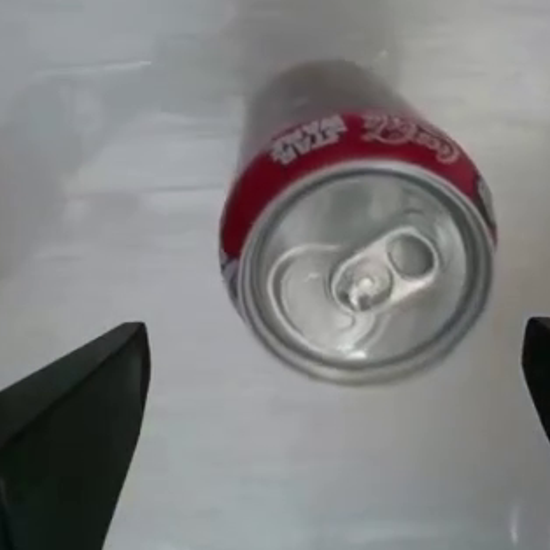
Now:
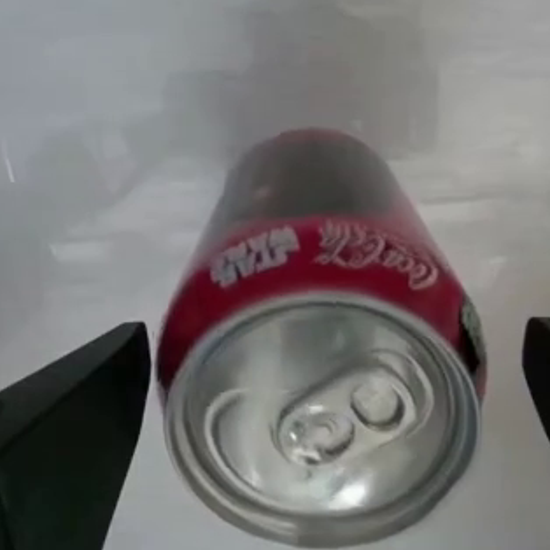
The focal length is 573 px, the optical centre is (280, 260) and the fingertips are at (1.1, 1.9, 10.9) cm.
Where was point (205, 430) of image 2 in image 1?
[268, 287]
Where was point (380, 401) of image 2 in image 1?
[412, 256]
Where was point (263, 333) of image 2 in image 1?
[317, 199]
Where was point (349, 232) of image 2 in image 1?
[386, 118]
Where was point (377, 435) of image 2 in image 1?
[410, 283]
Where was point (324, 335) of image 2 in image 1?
[367, 200]
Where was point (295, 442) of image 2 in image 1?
[343, 291]
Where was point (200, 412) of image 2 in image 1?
[265, 271]
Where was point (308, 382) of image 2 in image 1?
[354, 239]
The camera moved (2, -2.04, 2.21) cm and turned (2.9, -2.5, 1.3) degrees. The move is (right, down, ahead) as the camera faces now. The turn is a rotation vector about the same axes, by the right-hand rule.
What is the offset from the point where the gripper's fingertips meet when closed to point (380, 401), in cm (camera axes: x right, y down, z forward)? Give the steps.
Match in image 1: (412, 256)
Lens distortion: small
Corrected for the turn = (412, 256) rotated by (-2.9, 2.5, -1.3) degrees = (439, 282)
Shift in y = 282 - 401 = -119 px
Pixels from centre = 282 - 260 = 22 px
Depth = (focal length · move down - pixels from centre · move ahead) / shift = (573 · (-2.04) - 22 · 2.21) / (-119) = (-1168.92 - 48.62) / (-119) = -1217.54 / (-119) = 10.2 cm
Right of the camera = (x - centre x) · depth / focal length = (380 - 280) · 10.2 / 573 = 1.8 cm
Down from the camera = (y - centre y) · depth / focal length = (401 - 260) · 10.2 / 573 = 2.5 cm
Offset = (right, down, depth) - fingertips = (1.8, 2.5, 10.2) - (1.1, 1.9, 10.9) = (0.7, 0.6, -0.7) cm
Between the fingers? yes
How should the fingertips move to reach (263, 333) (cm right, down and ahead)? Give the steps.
Match in image 1: (317, 199)
Lens distortion: small
Corrected for the turn = (317, 199) rotated by (-2.9, 2.5, -1.3) degrees = (341, 227)
Shift in y = 227 - 333 = -106 px
Pixels from centre = 227 - 260 = -33 px
Depth = (focal length · move down - pixels from centre · move ahead) / shift = (573 · (-2.04) - (-33) · 2.21) / (-106) = (-1168.92 - (-72.93)) / (-106) = -1095.99 / (-106) = 10.3 cm
Right of the camera = (x - centre x) · depth / focal length = (263 - 280) · 10.3 / 573 = -0.3 cm
Down from the camera = (y - centre y) · depth / focal length = (333 - 260) · 10.3 / 573 = 1.3 cm
Offset = (right, down, depth) - fingertips = (-0.3, 1.3, 10.3) - (1.1, 1.9, 10.9) = (-1.4, -0.6, -0.6) cm
Between the fingers? yes
